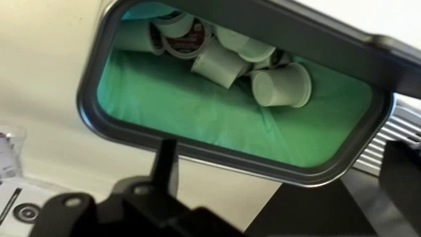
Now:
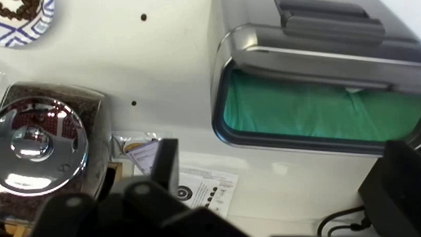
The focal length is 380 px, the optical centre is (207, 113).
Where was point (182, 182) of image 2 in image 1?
[29, 199]
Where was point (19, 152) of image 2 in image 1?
out of view
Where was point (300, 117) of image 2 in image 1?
[201, 120]
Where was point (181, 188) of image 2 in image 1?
[28, 206]
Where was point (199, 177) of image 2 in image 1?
hidden
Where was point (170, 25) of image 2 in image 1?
out of view
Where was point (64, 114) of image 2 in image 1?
out of view
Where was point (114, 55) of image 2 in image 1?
out of view
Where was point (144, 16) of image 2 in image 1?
out of view
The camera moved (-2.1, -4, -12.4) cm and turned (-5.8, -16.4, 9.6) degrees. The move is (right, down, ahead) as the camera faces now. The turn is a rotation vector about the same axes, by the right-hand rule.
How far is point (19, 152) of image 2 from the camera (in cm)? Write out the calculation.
Match in image 1: out of view, so can't triangulate
Depth by eye ≈ 47.7 cm
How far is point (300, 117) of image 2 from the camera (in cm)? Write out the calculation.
Match in image 1: (201, 120)
Lens distortion: small
Corrected for the turn = (201, 120) rotated by (5.8, 16.4, -9.6) degrees = (310, 72)
Parallax in y = 72 − 117 = -45 px
Pixels from centre = 72 − 113 = -41 px
Depth = (focal length × move down − pixels from centre × move ahead) ÷ parallax = (380 × (-4) − (-41) × (-12.4)) ÷ (-45) = (-1520 − 508.4) ÷ (-45) = -2028.4 ÷ (-45) = 45.1 cm
